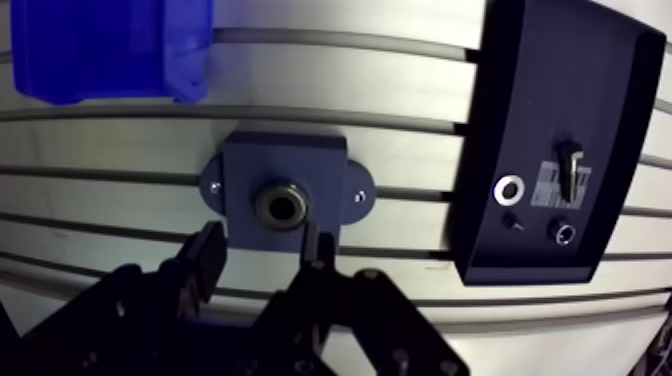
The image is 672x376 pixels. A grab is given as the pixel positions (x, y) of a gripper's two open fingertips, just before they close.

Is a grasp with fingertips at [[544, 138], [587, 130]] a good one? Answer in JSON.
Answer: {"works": false, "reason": "slips"}

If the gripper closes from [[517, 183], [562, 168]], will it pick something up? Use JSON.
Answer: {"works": false, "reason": "finger_hits_object"}

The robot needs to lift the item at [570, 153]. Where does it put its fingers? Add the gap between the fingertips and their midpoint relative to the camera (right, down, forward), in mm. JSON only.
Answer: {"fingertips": [[548, 176], [586, 167]], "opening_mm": 35, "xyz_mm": [173, -20, 243]}

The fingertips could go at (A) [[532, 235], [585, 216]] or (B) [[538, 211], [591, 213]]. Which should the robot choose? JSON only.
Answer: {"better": "A", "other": "slips"}

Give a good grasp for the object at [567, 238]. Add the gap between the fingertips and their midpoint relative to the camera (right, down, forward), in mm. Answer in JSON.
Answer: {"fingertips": [[533, 225], [585, 231]], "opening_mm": 55, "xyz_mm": [182, 24, 265]}

